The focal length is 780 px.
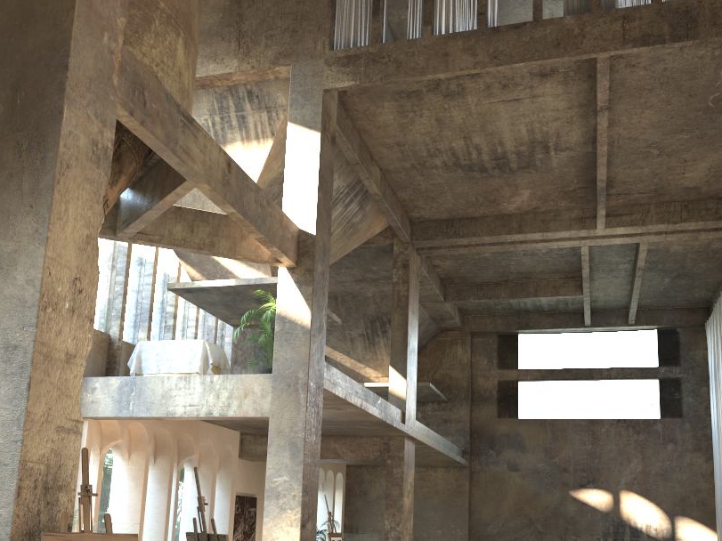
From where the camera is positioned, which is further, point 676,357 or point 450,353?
point 450,353

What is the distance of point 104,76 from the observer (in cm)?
636

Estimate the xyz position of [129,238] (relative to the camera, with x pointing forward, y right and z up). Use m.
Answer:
(11.67, -3.42, 0.47)

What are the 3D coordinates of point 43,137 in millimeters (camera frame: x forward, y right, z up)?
(5800, -2300, 952)

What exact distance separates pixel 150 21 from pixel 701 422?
22.8 m

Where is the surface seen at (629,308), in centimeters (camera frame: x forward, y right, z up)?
(2566, 876, -125)

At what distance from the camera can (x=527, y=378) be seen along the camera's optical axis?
27.7m

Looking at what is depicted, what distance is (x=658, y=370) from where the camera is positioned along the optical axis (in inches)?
1044

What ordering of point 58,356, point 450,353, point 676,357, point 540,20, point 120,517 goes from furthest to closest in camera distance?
point 450,353 > point 676,357 > point 120,517 > point 540,20 > point 58,356

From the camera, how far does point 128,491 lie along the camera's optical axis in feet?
49.0

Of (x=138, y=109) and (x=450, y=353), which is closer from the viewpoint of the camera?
(x=138, y=109)

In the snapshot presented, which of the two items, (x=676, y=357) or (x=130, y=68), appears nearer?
(x=130, y=68)

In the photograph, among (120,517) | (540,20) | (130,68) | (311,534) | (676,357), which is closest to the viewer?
(130,68)

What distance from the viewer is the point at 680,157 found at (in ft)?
54.5

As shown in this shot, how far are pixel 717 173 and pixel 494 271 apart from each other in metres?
7.83

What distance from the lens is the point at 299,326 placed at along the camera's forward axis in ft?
40.4

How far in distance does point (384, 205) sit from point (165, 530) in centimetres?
857

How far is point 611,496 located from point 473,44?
18.1 meters

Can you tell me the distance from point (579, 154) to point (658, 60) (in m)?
3.35

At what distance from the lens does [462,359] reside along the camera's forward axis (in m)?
28.2

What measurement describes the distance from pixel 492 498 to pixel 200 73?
18305 millimetres

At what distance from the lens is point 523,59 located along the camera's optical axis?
12676mm

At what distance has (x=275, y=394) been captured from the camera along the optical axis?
12062mm
